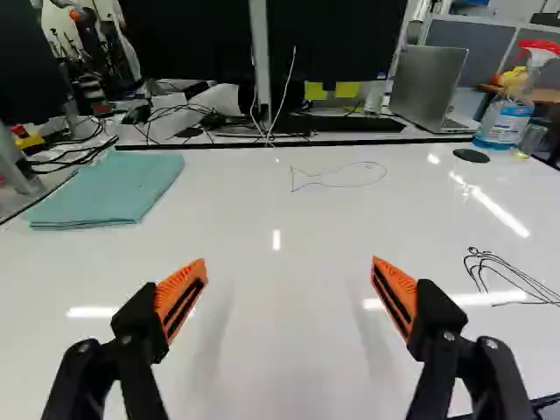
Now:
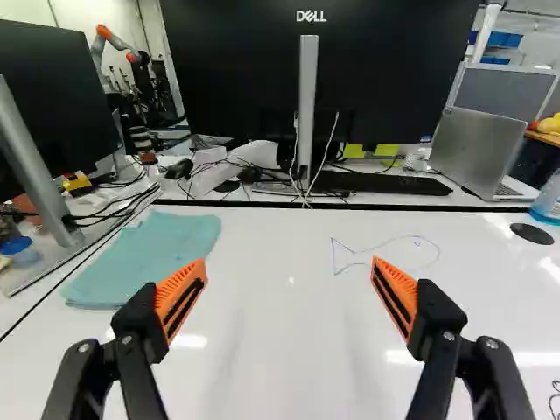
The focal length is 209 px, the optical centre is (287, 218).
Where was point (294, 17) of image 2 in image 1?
out of view
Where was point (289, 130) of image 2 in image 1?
[247, 68]
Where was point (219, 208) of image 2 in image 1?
[181, 150]
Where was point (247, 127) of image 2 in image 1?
[203, 64]
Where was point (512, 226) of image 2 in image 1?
[455, 151]
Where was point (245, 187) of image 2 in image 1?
[208, 133]
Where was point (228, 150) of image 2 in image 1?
[188, 97]
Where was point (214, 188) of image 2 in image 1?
[176, 134]
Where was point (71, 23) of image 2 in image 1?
out of view
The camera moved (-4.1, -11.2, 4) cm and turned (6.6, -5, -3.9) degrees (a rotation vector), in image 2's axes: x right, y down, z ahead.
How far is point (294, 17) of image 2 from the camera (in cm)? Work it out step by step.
In image 1: out of view, so can't triangulate
Depth ≈ 49.2 cm
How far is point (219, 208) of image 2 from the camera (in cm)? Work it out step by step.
In image 1: (181, 150)
Lens distortion: small
Without the rotation = (181, 150) rotated by (-6.6, 5, 3.9) degrees = (210, 172)
Disparity in y = 172 - 208 = -36 px
Pixels from centre = 172 - 218 = -46 px
Depth = (focal length × move down - pixels from centre × move ahead) / disparity = (209 × (-11.2) - (-46) × 4) / (-36) = (-2340.8 - (-184)) / (-36) = -2156.8 / (-36) = 59.9 cm
